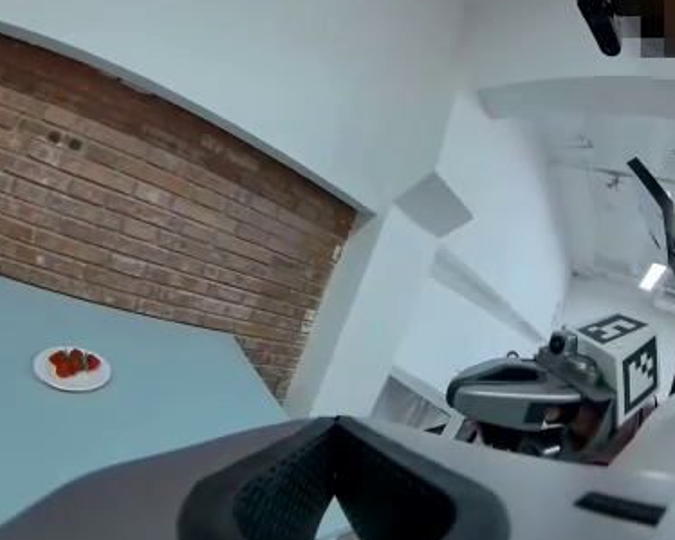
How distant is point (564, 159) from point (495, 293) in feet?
5.805

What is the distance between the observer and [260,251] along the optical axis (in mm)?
1007

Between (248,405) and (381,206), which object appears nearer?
(248,405)

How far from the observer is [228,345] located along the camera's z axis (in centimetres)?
87.0

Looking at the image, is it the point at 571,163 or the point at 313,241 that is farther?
the point at 571,163

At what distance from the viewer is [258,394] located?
0.652 meters

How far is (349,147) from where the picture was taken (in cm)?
98.3

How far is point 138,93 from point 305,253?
2.710 feet

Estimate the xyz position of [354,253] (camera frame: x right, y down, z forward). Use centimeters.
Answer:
(7.4, -7.1, 116.9)

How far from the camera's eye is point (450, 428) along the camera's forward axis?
116.8 cm

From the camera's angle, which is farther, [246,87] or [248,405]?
[246,87]

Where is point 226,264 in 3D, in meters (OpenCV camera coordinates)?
(-0.397, -0.022, 0.937)

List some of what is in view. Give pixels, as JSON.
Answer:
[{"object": "plate", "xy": [73, 367]}]

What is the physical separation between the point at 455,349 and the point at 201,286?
2.078 meters

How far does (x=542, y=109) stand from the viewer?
950mm

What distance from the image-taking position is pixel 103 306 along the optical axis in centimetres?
70.0

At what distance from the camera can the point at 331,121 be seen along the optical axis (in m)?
0.914

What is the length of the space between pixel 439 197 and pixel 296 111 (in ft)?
2.135
